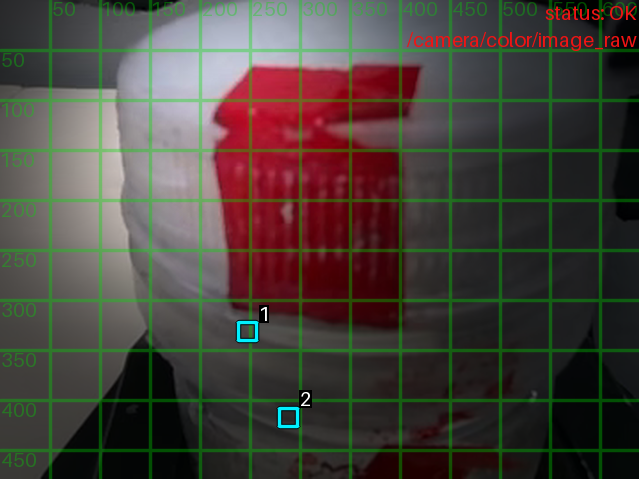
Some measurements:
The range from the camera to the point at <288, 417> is 5.5cm.
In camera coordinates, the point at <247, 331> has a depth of 5.3cm.
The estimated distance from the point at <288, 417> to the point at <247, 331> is 0.8cm.
